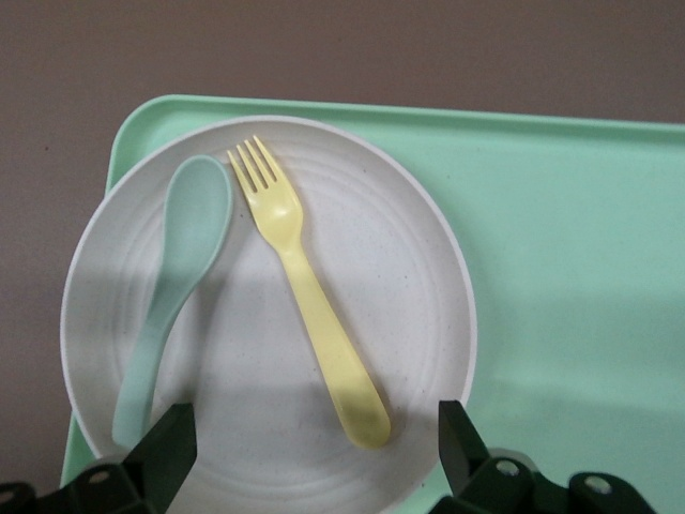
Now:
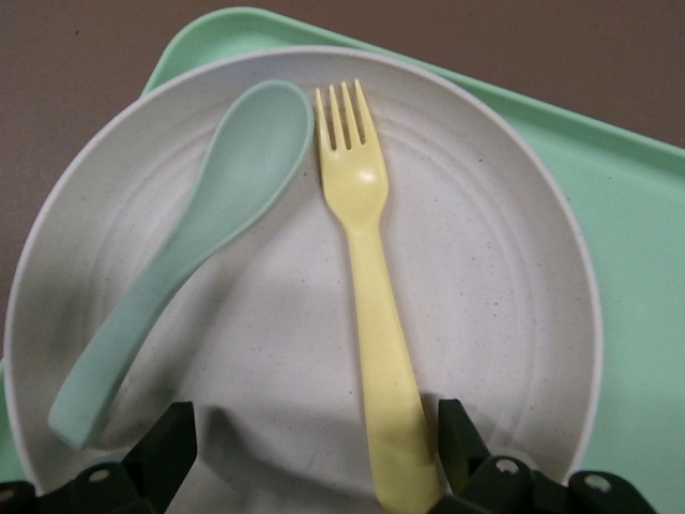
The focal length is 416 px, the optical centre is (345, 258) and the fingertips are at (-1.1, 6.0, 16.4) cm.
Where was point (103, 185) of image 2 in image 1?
[99, 268]
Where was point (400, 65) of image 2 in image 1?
[281, 119]
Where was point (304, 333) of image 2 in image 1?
[271, 335]
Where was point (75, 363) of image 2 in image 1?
[119, 397]
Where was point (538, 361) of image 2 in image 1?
[442, 313]
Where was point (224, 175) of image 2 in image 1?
[181, 235]
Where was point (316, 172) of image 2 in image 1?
[248, 212]
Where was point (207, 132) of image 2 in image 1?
[160, 205]
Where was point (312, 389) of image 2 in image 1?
[287, 374]
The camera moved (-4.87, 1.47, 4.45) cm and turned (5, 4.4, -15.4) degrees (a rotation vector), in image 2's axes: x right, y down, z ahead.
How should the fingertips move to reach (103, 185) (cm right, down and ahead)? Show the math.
Same point in image 1: (99, 268)
Lens distortion: small
With the camera's turn undone = (99, 268) rotated by (-5, -4.4, 15.4) degrees = (56, 232)
Disparity in x = 56 - 103 = -47 px
Pixels from centre = 56 - 345 = -289 px
Depth = (focal length * move right - pixels from centre * move ahead) / disparity = (416 * (-4.87) - (-289) * 4.45) / (-47) = (-2025.92 - (-1286.05)) / (-47) = -739.87 / (-47) = 15.7 cm
Right of the camera = (x - centre x) * depth / focal length = (103 - 345) * 15.7 / 416 = -9.1 cm
Down from the camera = (y - centre y) * depth / focal length = (185 - 258) * 15.7 / 416 = -2.8 cm
From the fingertips = (right, down, depth) - fingertips = (-9.1, -2.8, 15.7) - (-1.1, 6.0, 16.4) = (-8.0, -8.8, -0.7) cm
Between the fingers? no
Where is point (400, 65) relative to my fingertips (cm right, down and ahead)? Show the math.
Same point in image 1: (281, 119)
Lens distortion: small
With the camera's turn undone = (281, 119) rotated by (-5, -4.4, 15.4) degrees = (284, 141)
Disparity in x = 284 - 400 = -116 px
Pixels from centre = 284 - 345 = -61 px
Depth = (focal length * move right - pixels from centre * move ahead) / disparity = (416 * (-4.87) - (-61) * 4.45) / (-116) = (-2025.92 - (-271.45)) / (-116) = -1754.47 / (-116) = 15.1 cm
Right of the camera = (x - centre x) * depth / focal length = (400 - 345) * 15.1 / 416 = 2.0 cm
Down from the camera = (y - centre y) * depth / focal length = (65 - 258) * 15.1 / 416 = -7.0 cm
From the fingertips = (right, down, depth) - fingertips = (2.0, -7.0, 15.1) - (-1.1, 6.0, 16.4) = (3.1, -13.0, -1.3) cm
Between the fingers? no
